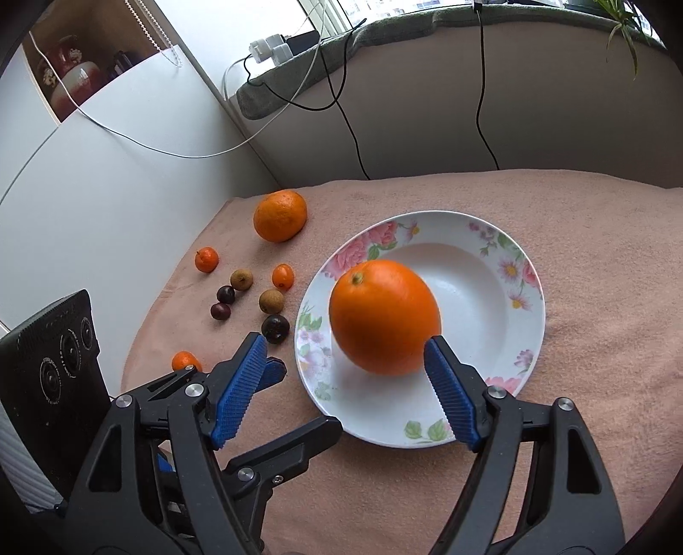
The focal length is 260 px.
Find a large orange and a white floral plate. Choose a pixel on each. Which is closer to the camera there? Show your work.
Large orange: pixel (385, 315), depth ≈ 12.4 cm
White floral plate: pixel (482, 280), depth ≈ 17.4 cm
Compare the depths: 12.4 < 17.4
Closer to the camera: large orange
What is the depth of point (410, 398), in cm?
14.8
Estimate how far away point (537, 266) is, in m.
0.168
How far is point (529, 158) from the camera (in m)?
0.315
